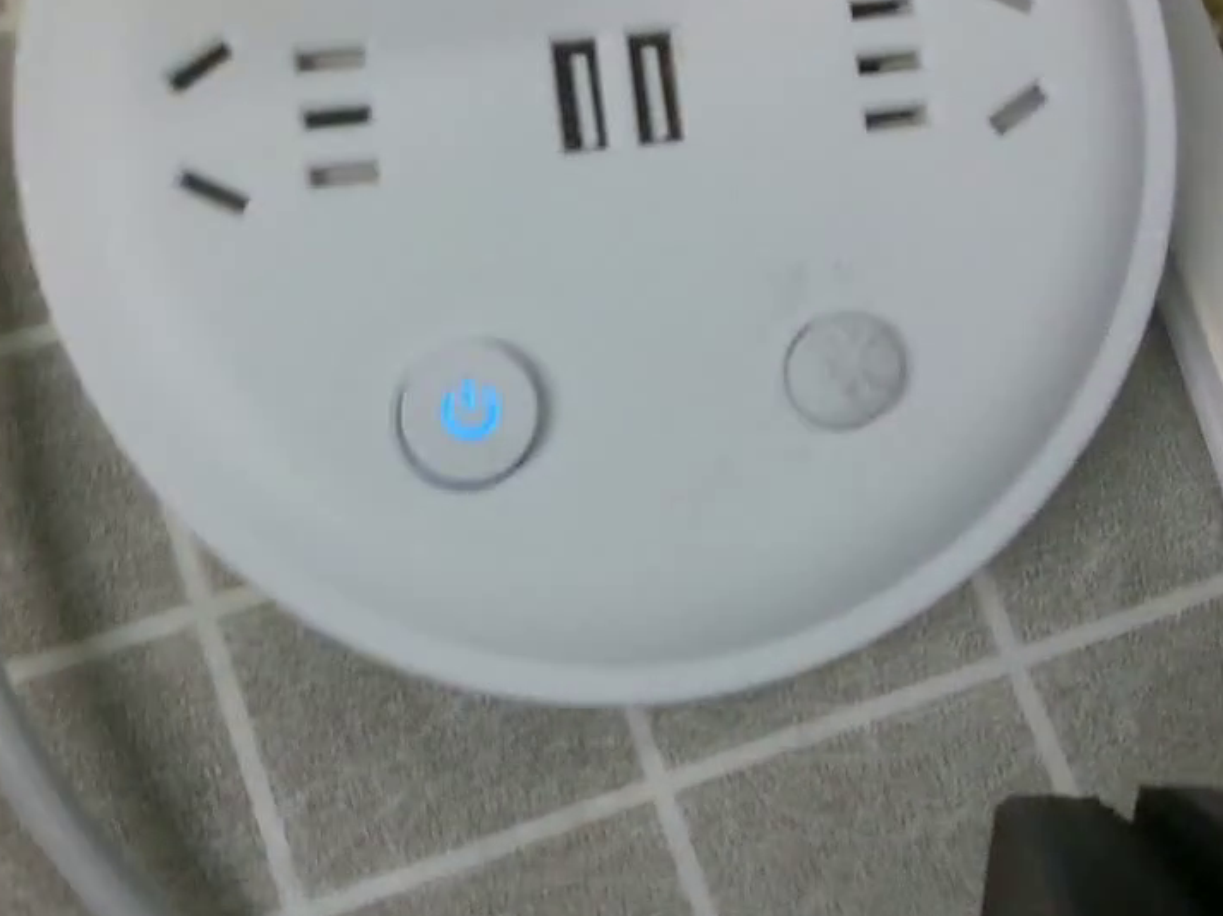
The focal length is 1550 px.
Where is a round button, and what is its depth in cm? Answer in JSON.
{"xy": [465, 410], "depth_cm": 16.5}
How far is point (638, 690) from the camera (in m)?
0.169
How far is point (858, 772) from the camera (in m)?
0.196
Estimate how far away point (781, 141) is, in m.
0.174
